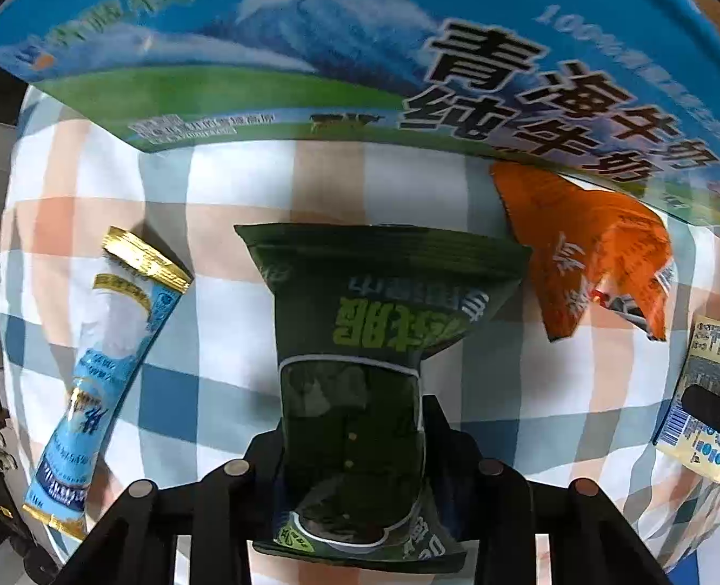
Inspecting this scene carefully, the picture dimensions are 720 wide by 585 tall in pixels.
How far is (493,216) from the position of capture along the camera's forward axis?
0.118m

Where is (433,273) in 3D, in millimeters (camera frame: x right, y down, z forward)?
(18, -5, 81)

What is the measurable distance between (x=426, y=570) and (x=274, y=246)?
107 millimetres

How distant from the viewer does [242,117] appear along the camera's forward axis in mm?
97

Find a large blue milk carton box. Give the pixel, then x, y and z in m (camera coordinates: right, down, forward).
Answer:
(304, 46), at (-0.013, -0.058, 0.062)

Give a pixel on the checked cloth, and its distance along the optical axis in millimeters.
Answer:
[250,187], 114 millimeters

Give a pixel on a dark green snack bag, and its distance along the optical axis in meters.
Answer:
(358, 361), 0.079 meters

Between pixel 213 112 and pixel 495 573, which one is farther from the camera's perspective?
pixel 213 112

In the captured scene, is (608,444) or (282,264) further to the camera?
(608,444)

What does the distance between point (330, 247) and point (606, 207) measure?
9.8cm

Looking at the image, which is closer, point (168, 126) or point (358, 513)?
point (358, 513)

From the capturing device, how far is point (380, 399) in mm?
77

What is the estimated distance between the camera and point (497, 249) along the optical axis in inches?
3.20

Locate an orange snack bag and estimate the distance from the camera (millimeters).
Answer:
(591, 252), 91 millimeters

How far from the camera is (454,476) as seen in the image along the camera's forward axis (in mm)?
72

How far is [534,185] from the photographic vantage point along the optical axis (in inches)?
4.43

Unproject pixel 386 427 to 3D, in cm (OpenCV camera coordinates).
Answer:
(0.6, 3.3, 7.6)

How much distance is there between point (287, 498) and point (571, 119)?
0.443ft

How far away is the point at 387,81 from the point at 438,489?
0.359 ft

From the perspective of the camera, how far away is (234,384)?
0.376 feet

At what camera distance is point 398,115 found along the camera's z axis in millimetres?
95
